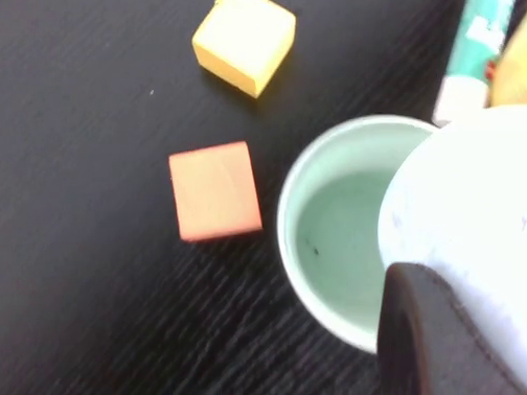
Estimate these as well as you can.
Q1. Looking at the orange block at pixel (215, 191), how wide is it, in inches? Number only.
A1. 1.5

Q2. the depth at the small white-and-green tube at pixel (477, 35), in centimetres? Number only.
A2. 30.3

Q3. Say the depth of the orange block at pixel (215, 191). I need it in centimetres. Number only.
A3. 29.1

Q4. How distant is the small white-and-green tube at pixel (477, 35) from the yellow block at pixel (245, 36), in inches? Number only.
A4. 4.3

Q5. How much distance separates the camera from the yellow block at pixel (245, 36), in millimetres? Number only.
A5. 311

